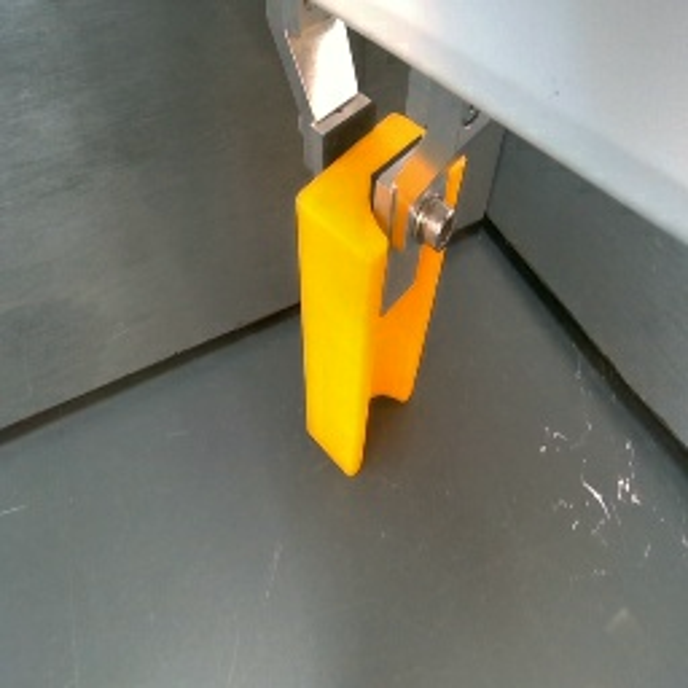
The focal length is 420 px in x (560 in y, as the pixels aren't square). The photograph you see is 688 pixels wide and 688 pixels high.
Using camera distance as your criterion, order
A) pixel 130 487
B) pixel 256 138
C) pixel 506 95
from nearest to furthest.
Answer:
pixel 506 95 → pixel 130 487 → pixel 256 138

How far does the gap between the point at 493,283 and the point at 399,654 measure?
0.530 ft

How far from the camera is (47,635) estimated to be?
15.7 centimetres

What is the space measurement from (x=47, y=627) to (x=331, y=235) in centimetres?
15.4

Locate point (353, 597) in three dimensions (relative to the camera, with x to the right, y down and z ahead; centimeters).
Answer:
(0.7, 7.3, 16.3)

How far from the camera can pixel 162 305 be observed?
8.10 inches

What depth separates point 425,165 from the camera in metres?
0.11

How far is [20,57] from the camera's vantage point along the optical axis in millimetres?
180

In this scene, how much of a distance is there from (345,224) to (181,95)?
13.0 centimetres

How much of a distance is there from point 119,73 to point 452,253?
191 millimetres

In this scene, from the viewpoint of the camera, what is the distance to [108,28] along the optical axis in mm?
189

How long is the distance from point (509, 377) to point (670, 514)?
0.08 m

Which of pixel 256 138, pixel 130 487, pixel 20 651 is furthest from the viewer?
pixel 256 138

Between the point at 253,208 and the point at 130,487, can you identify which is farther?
the point at 253,208

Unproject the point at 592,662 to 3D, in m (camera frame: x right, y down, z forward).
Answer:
(0.094, 0.086, 0.152)

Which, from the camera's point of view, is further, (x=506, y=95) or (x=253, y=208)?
(x=253, y=208)

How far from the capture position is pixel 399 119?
14.2cm

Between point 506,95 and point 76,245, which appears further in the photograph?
point 76,245

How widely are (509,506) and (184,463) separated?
0.475ft

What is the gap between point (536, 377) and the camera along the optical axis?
21.4 cm

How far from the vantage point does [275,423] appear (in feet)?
0.66

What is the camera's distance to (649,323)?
19.7cm

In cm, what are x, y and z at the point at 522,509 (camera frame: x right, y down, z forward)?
(8.0, 5.2, 18.0)
